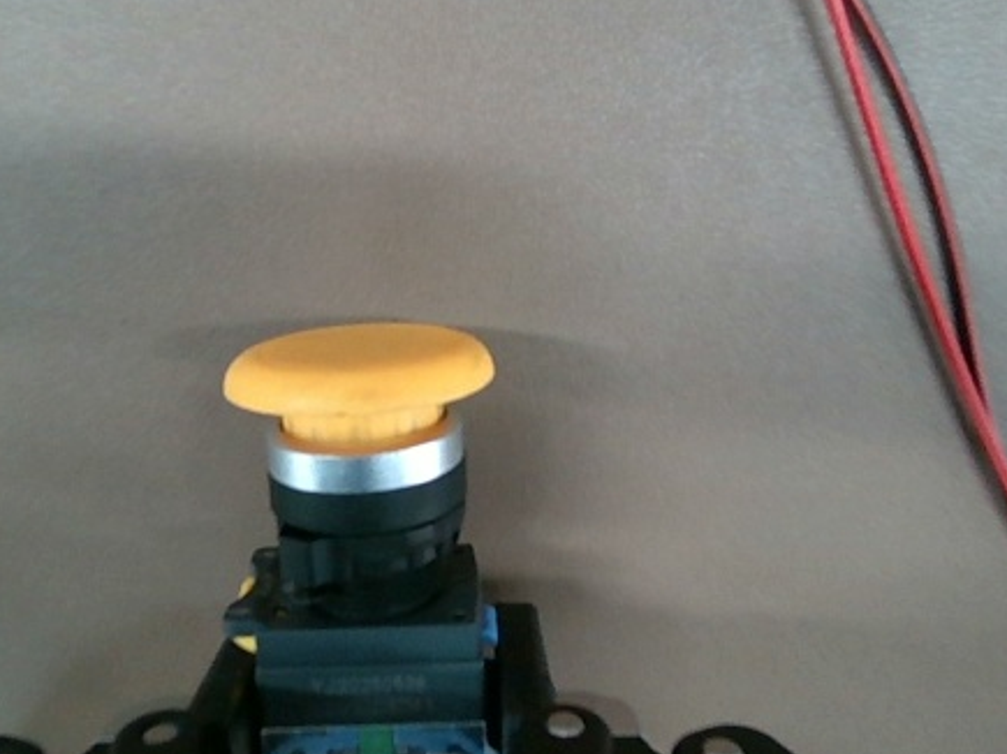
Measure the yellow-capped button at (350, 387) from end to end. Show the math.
Actual size ≈ 3.7 cm
Edges: (228, 396), (491, 378)
Apparent size = sqrt((491 - 228)^2 + (396 - 378)^2) = 264 px
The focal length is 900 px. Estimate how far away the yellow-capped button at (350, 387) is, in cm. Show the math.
Depth = focal length * actual size / apparent size = 900 * 3.7 / 264 = 12.6 cm
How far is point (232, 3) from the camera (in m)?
0.145
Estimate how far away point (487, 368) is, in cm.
12.7
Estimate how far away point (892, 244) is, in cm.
14.7
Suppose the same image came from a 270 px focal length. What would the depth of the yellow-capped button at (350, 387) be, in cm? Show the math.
Depth = focal length * actual size / apparent size = 270 * 3.7 / 264 = 3.8 cm
